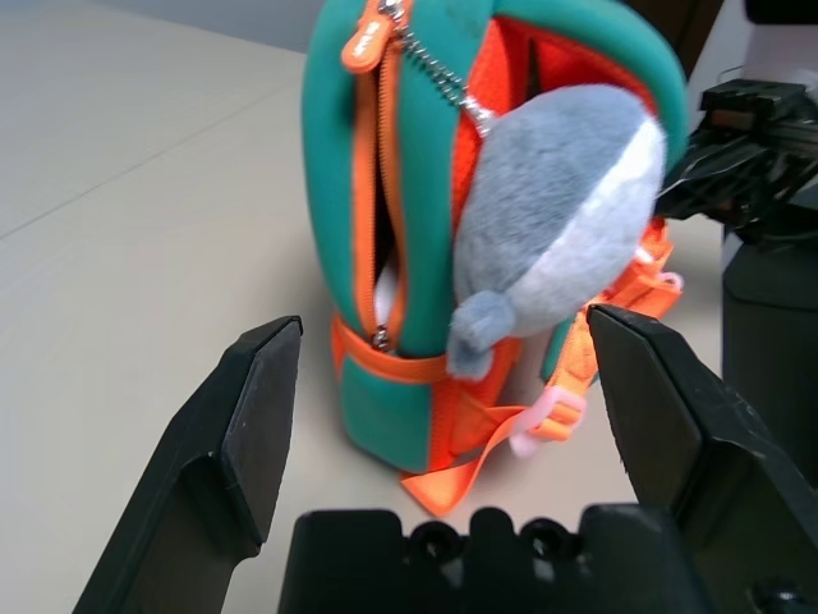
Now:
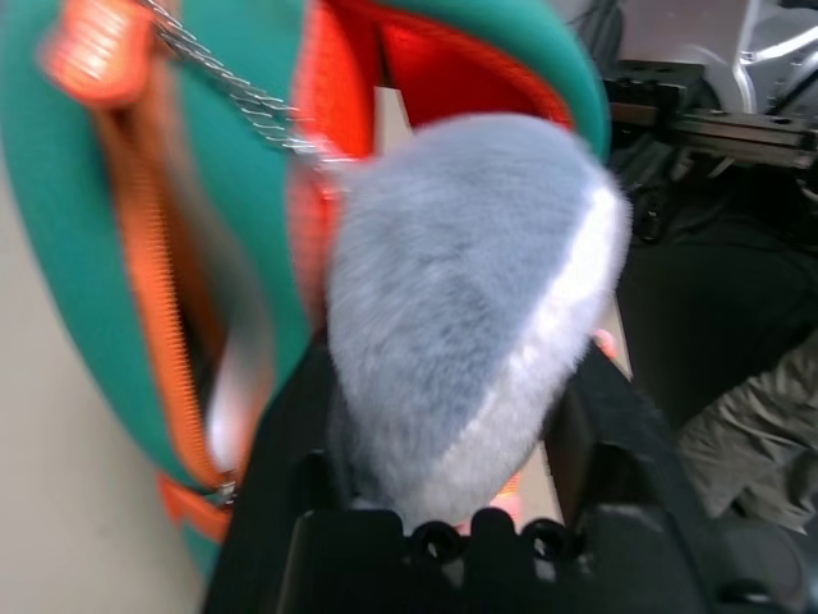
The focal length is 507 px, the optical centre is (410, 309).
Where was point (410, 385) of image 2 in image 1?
[527, 227]
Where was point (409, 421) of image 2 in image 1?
[523, 245]
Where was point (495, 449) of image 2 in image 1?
[569, 266]
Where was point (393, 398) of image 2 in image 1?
[516, 234]
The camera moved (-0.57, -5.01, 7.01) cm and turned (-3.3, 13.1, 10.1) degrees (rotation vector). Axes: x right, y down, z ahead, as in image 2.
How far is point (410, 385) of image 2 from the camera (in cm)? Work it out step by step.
Match in image 1: (527, 227)
Lens distortion: small
Without the rotation = (527, 227) rotated by (3.3, -13.1, -10.1) degrees = (392, 190)
Shift in y = 190 - 385 = -195 px
Pixels from centre = 190 - 309 = -119 px
Depth = (focal length * move down - pixels from centre * move ahead) / shift = (507 * (-5.01) - (-119) * 7.01) / (-195) = (-2540.07 - (-834.19)) / (-195) = -1705.88 / (-195) = 8.7 cm
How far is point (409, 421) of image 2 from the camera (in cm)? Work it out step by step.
Match in image 1: (523, 245)
Lens distortion: small
Without the rotation = (523, 245) rotated by (3.3, -13.1, -10.1) degrees = (391, 208)
Shift in y = 208 - 421 = -213 px
Pixels from centre = 208 - 309 = -101 px
Depth = (focal length * move down - pixels from centre * move ahead) / shift = (507 * (-5.01) - (-101) * 7.01) / (-213) = (-2540.07 - (-708.01)) / (-213) = -1832.06 / (-213) = 8.6 cm
